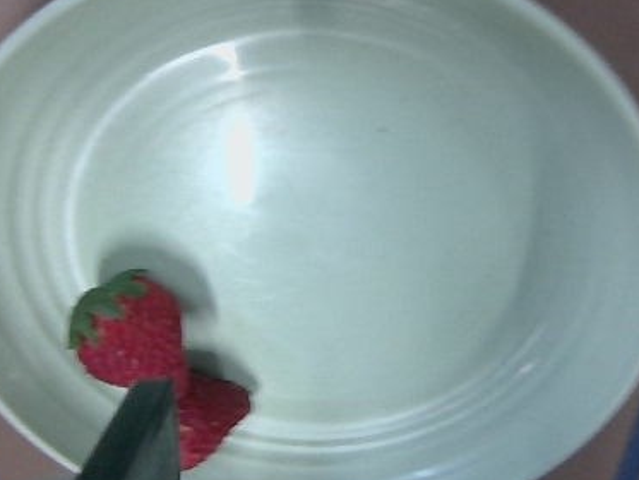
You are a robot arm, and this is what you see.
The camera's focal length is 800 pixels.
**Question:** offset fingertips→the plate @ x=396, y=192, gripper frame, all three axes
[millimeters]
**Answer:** Move the gripper 3 millimetres to the left, 27 millimetres up and 66 millimetres forward.

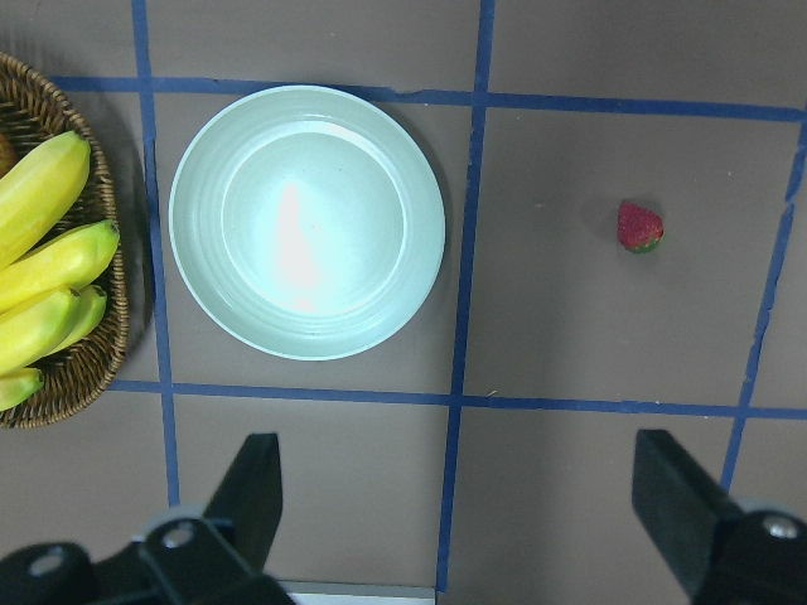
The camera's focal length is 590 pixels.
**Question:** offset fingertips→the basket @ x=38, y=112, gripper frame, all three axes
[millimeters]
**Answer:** Move the gripper 280 millimetres to the left, 115 millimetres up and 274 millimetres forward.

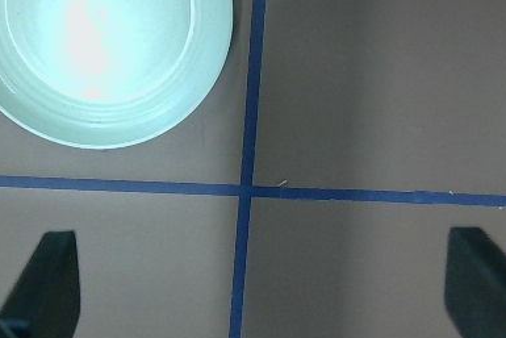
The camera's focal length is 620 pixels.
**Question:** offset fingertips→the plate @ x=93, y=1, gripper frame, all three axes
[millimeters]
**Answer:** Move the gripper 108 millimetres to the left, 43 millimetres up and 302 millimetres forward.

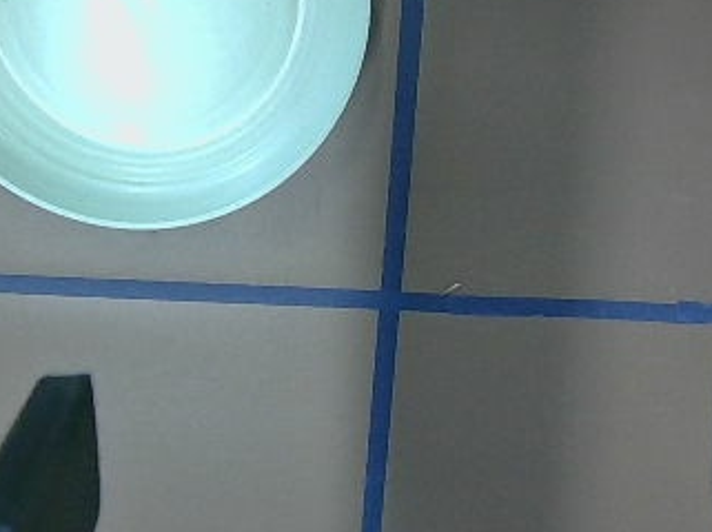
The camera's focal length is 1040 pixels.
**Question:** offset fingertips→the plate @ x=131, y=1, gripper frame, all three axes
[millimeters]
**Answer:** Move the gripper 104 millimetres to the left, 38 millimetres up and 300 millimetres forward.

